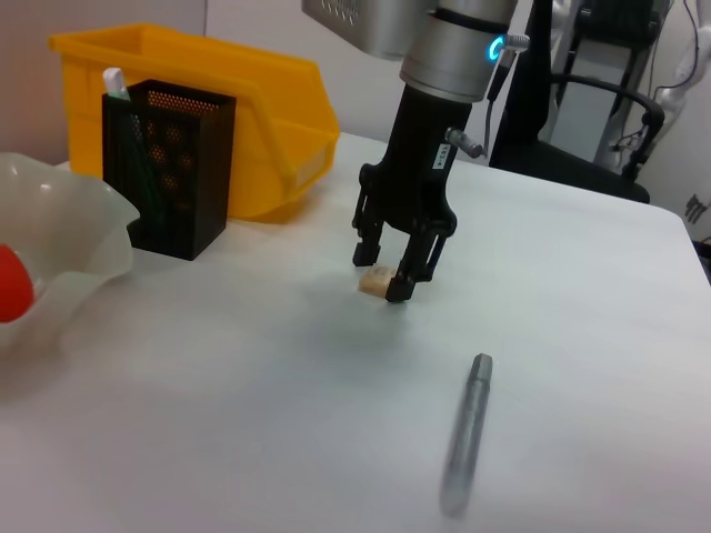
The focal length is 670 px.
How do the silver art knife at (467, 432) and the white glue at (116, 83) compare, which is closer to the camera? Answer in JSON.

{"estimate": "silver art knife"}

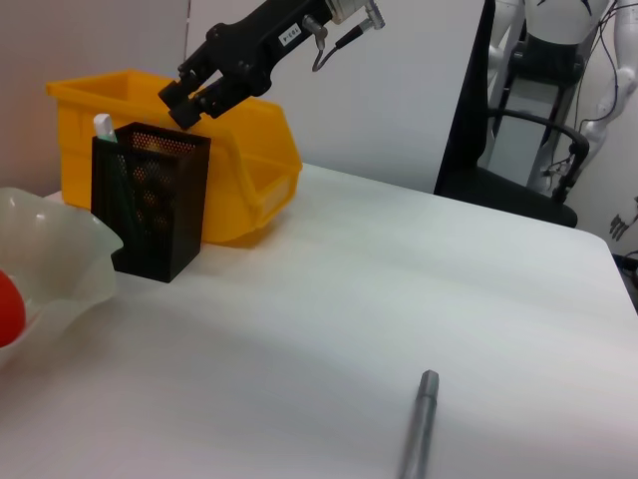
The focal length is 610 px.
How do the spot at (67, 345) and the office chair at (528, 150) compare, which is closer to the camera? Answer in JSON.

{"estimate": "spot at (67, 345)"}

